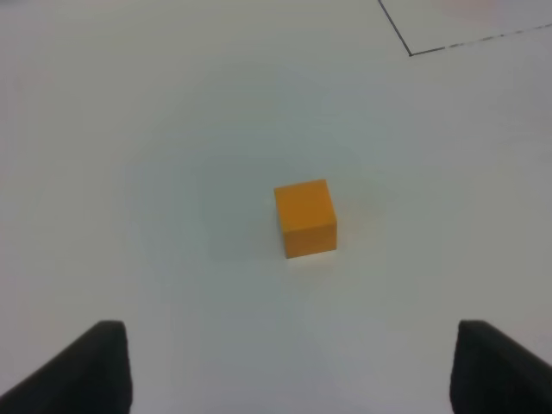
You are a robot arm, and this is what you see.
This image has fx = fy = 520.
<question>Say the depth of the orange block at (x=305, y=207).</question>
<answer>35.9 cm.</answer>
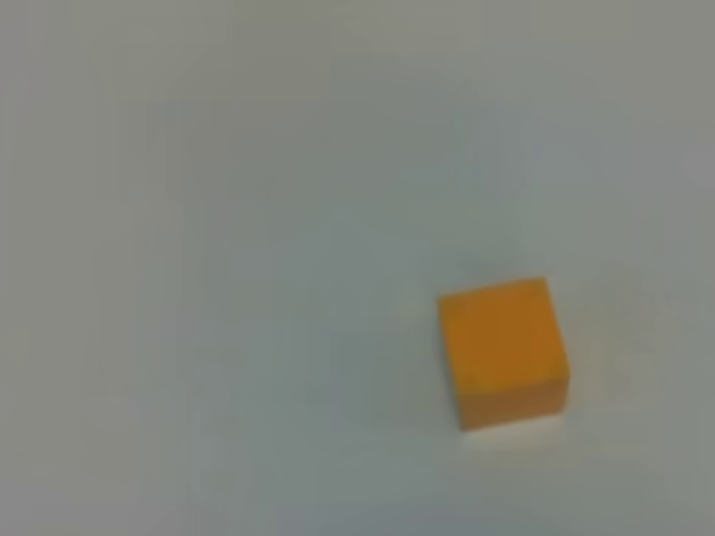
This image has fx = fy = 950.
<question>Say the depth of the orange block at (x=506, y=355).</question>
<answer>30.8 cm.</answer>
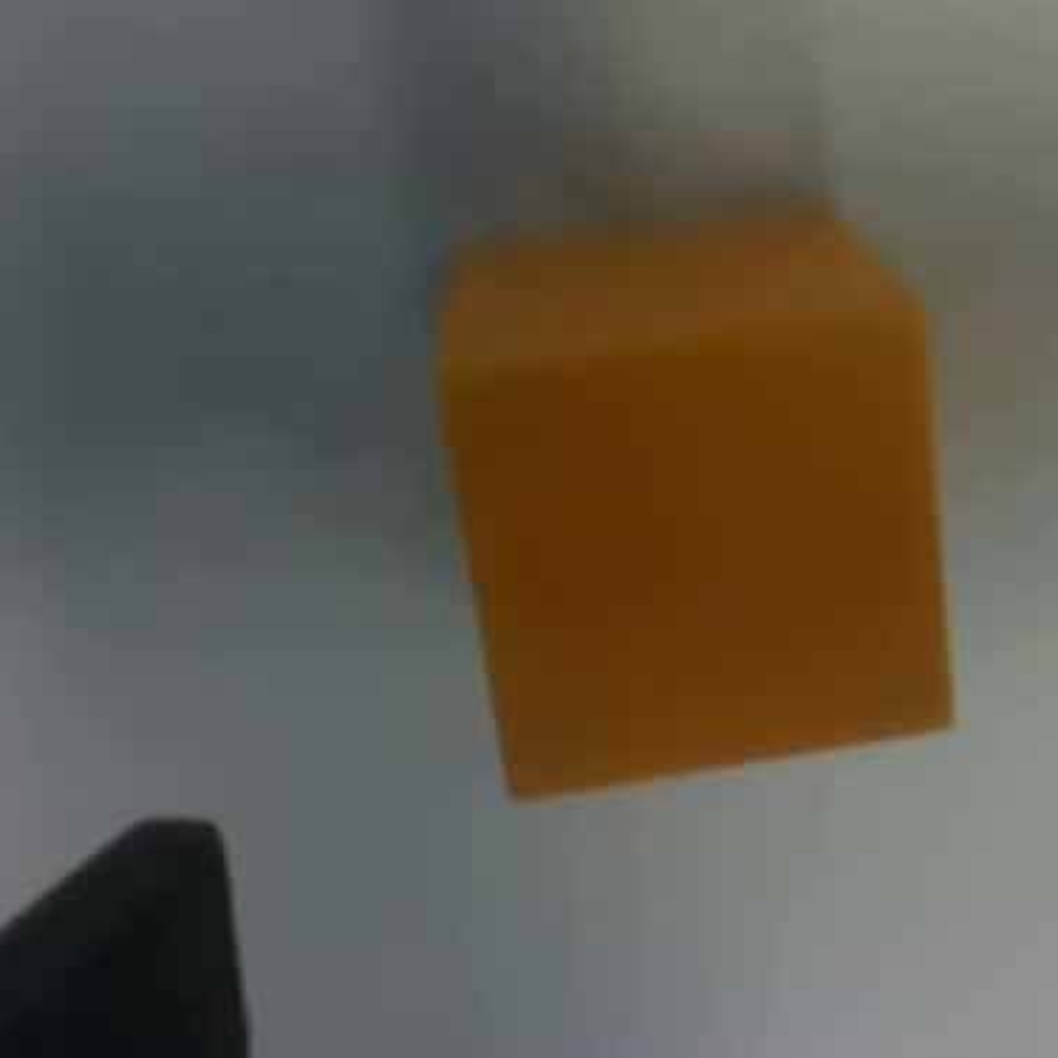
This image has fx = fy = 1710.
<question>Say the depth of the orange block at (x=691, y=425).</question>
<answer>13.5 cm.</answer>
